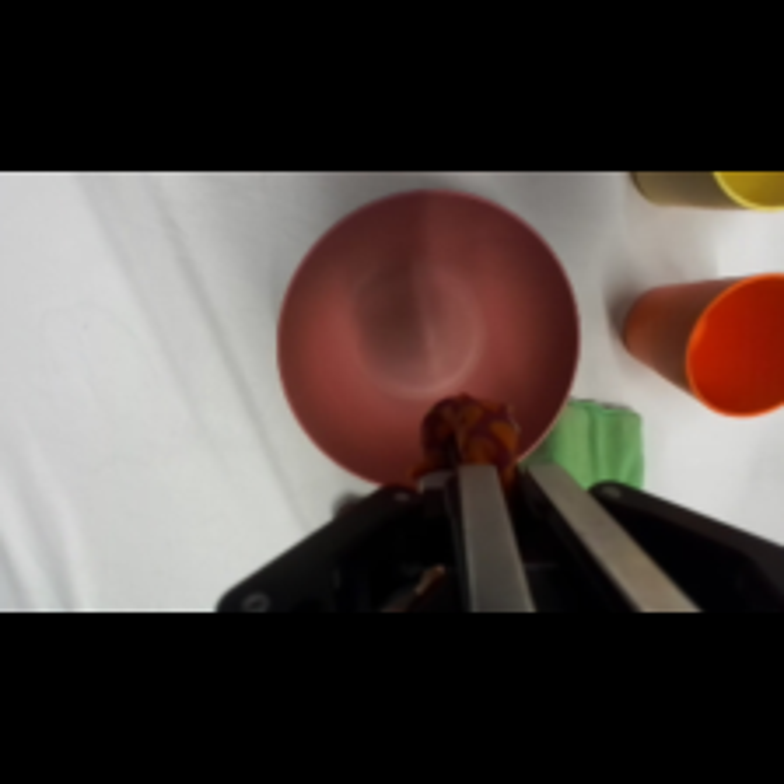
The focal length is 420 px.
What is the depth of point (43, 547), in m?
0.34
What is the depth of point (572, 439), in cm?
29.2
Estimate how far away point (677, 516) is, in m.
0.10
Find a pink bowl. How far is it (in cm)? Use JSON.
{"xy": [411, 302], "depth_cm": 29.5}
